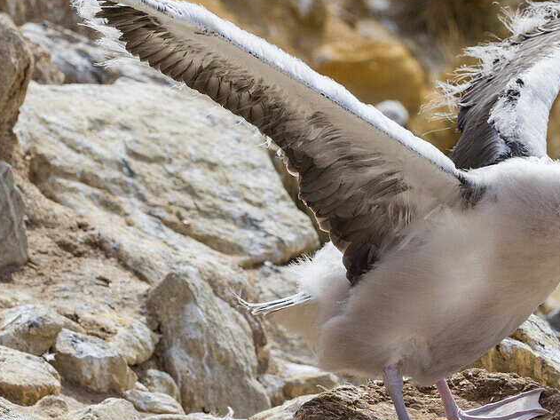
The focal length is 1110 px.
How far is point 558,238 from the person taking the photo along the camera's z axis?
4.17 meters

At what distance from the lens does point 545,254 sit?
4183 millimetres

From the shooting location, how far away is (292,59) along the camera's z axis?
3.98 metres

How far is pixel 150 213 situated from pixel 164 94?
4.48 feet

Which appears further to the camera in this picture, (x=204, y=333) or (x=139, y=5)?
(x=204, y=333)

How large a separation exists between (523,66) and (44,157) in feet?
9.59

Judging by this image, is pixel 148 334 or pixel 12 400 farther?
pixel 148 334

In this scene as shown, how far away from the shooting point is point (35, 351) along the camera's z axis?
530 cm

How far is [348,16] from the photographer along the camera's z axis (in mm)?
16036

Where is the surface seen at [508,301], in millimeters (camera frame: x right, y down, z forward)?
(886, 356, 4277)

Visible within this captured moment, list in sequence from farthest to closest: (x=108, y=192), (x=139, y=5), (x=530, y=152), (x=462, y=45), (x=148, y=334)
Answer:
(x=462, y=45) → (x=108, y=192) → (x=148, y=334) → (x=530, y=152) → (x=139, y=5)

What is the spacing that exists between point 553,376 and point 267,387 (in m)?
1.82

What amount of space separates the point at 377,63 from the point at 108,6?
1063 cm

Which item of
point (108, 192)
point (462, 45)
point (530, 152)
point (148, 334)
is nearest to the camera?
point (530, 152)

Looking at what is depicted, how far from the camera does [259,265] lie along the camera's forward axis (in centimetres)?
722

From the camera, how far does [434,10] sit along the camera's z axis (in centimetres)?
1620

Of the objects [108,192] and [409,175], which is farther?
[108,192]

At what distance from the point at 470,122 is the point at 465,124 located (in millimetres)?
118

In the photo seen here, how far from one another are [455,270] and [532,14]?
2.45 metres

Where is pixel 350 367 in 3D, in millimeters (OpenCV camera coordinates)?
(291, 650, 4596)

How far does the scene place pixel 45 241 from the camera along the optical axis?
20.7 ft

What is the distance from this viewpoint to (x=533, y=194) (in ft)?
13.9

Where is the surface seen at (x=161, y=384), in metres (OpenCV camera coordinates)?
(-0.61, 0.90, 5.77)
